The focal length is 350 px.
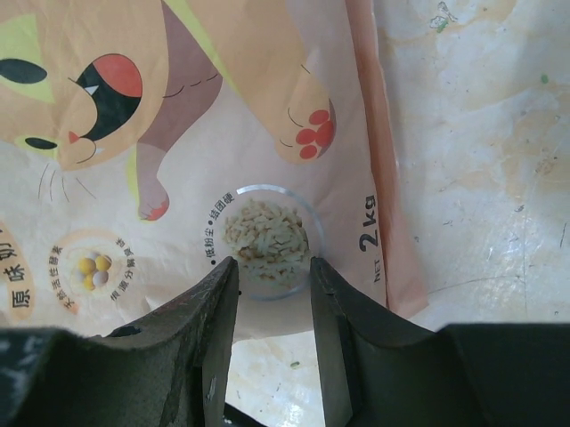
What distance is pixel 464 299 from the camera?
182 mm

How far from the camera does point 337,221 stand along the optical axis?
154mm

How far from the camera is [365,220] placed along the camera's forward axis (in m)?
0.156

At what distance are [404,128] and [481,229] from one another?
0.065 m

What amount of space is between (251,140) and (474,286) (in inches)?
5.34

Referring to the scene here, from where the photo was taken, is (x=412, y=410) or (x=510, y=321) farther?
(x=510, y=321)

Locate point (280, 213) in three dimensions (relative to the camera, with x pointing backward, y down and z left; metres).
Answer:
(-0.152, -0.001, 0.002)

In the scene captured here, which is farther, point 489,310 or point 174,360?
point 489,310

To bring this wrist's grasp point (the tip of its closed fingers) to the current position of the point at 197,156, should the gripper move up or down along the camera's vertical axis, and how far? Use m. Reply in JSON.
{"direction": "up", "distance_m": 0.046}

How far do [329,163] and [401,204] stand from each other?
0.201 feet

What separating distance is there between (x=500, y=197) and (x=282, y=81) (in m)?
0.120

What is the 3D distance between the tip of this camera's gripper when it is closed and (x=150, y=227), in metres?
0.057

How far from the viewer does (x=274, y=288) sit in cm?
15.8

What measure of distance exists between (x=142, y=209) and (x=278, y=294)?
0.070 m

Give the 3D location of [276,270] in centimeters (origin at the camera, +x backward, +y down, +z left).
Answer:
(-15.5, 2.4, 0.4)

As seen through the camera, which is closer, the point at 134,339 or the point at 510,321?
the point at 134,339

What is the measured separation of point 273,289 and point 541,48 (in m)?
0.165

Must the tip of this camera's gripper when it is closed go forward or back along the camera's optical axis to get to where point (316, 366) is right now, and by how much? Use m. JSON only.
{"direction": "forward", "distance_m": 0.068}

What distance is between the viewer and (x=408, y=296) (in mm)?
186

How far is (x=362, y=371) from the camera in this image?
62 mm

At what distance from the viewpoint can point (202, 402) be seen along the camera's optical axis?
7.6 centimetres

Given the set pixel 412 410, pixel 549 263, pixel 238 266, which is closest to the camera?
pixel 412 410

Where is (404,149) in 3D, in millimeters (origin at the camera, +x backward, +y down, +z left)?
(-185, -36, -64)

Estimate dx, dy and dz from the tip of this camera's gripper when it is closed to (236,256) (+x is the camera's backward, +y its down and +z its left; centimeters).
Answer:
(-0.5, -0.2, 1.8)

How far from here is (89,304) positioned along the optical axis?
15.7 cm

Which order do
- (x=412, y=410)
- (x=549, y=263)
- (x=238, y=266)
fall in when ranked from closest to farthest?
(x=412, y=410) < (x=238, y=266) < (x=549, y=263)

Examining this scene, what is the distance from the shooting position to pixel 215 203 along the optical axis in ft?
0.495
